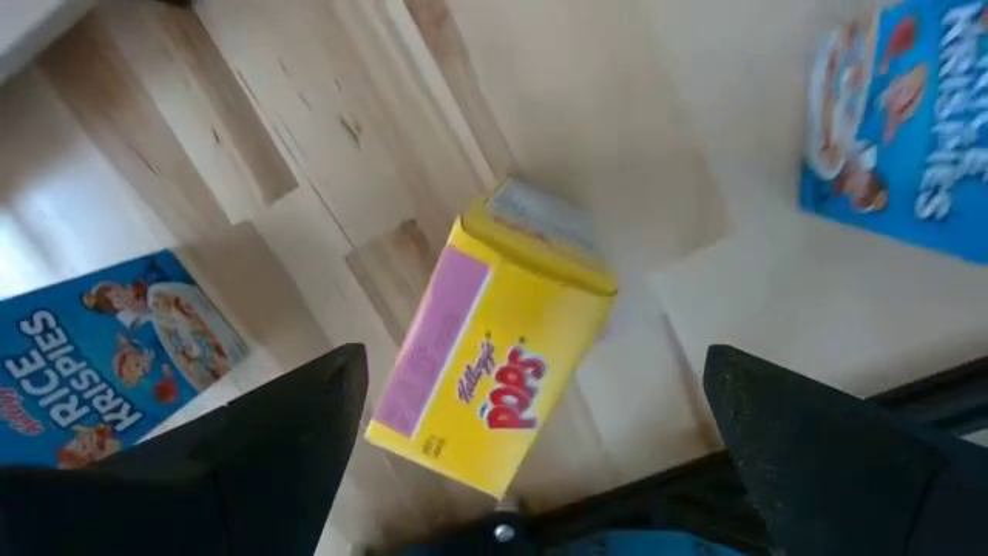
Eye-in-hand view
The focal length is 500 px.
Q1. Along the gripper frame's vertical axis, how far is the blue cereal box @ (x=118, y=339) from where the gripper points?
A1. 1.7 inches down

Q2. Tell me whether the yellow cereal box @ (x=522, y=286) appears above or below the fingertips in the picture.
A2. above

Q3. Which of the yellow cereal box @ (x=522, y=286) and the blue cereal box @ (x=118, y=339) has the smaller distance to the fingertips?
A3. the yellow cereal box

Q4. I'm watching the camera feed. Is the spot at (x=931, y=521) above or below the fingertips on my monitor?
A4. below

